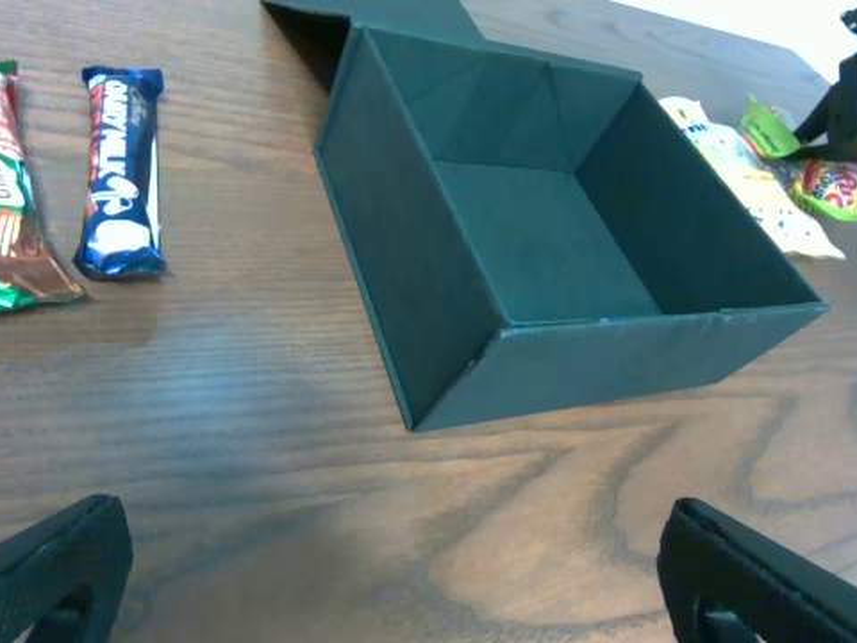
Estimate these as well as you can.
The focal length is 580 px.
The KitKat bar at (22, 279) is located 17.8 cm from the end effector's fingertips.
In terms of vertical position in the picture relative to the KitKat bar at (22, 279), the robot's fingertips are further down.
